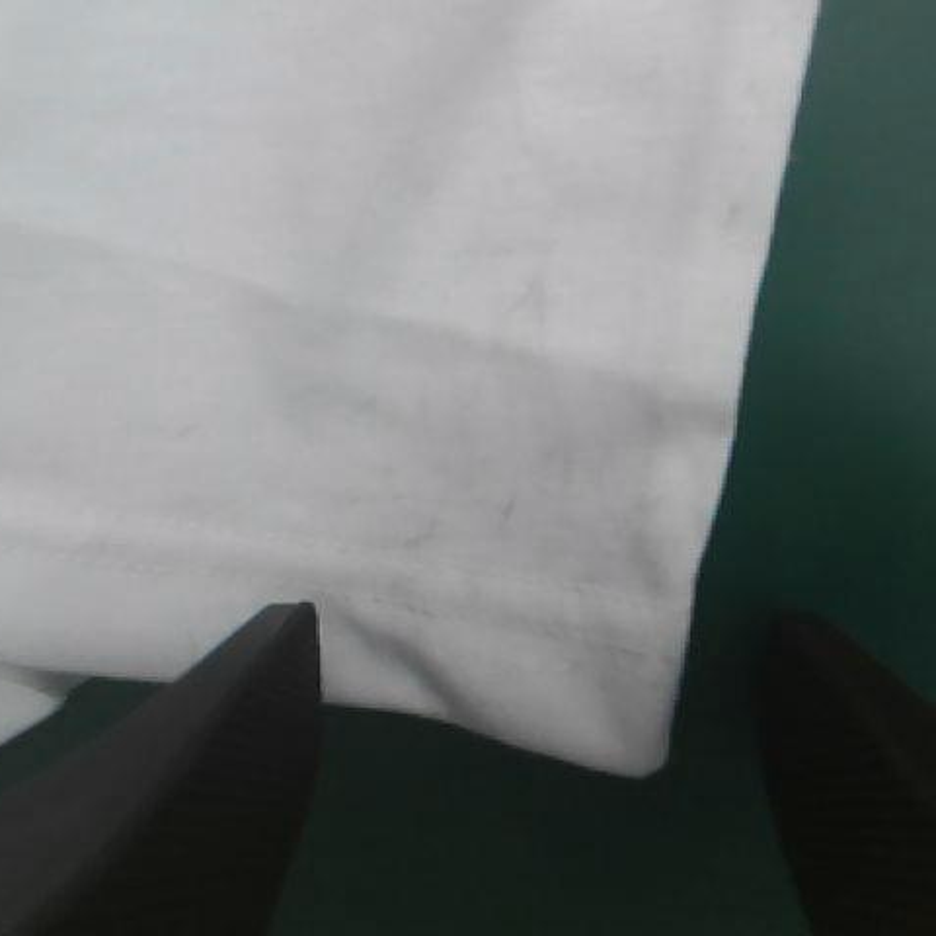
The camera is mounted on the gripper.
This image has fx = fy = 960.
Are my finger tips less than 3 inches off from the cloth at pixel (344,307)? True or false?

True.

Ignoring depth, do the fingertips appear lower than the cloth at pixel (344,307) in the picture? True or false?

True.

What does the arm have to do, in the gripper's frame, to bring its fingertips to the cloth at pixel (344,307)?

Left: 1.0 inches, up: 1.7 inches, forward: 0.7 inches.

